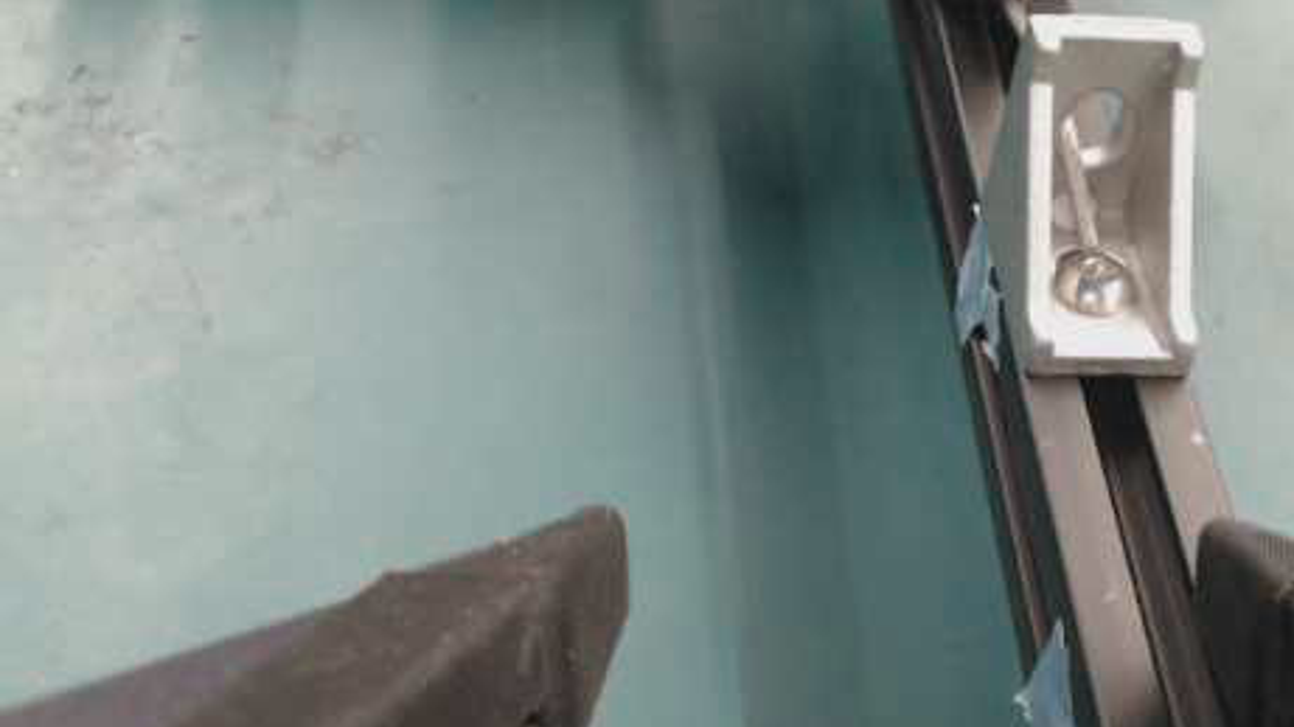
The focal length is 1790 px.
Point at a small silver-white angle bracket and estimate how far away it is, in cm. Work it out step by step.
Position in the image: (1104, 197)
Edge pixels: (1087, 375), (1094, 16)
Span in pixels = sqrt((1094 - 1087)**2 + (375 - 16)**2) = 359 px
Real span ~ 3.8 cm
Distance from the camera = focal length * real span / span in pixels = 1790 * 3.8 / 359 = 18.9 cm
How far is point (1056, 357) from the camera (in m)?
0.19
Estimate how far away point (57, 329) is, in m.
0.23
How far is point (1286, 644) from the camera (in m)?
0.13
